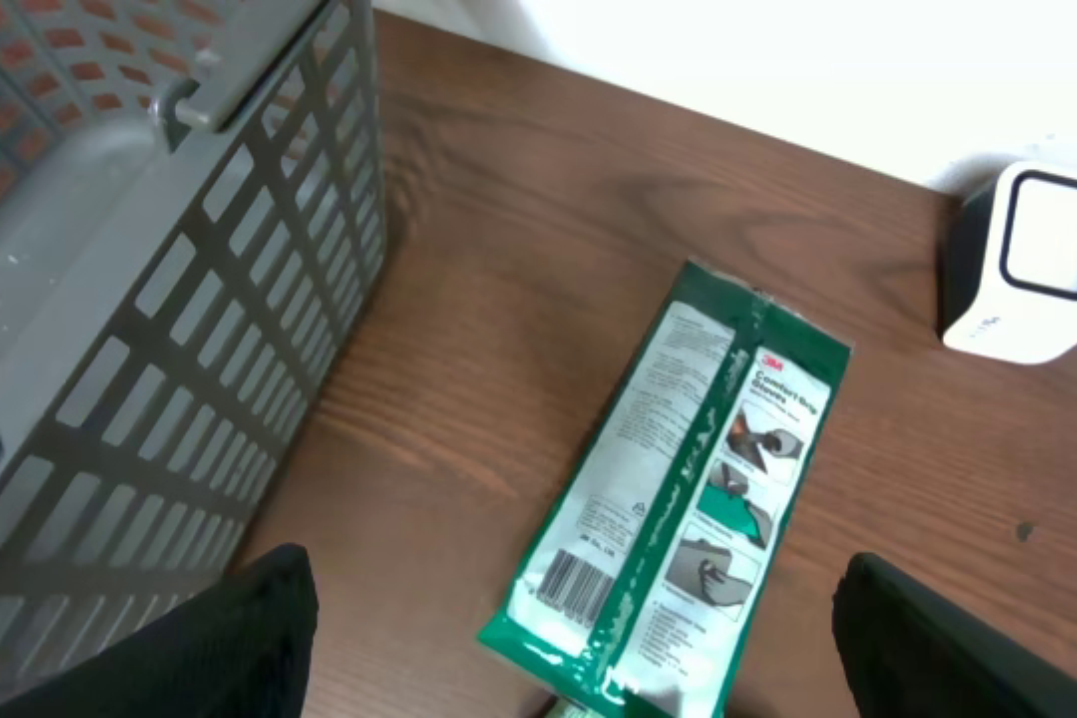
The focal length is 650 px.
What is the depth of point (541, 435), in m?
0.431
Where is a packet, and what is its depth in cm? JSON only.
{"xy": [619, 621], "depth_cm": 36.3}
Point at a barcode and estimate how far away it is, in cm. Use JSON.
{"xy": [573, 589], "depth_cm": 36.6}
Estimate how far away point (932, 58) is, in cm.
43.6
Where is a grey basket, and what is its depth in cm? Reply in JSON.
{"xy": [148, 387], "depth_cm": 20.9}
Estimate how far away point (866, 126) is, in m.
0.501
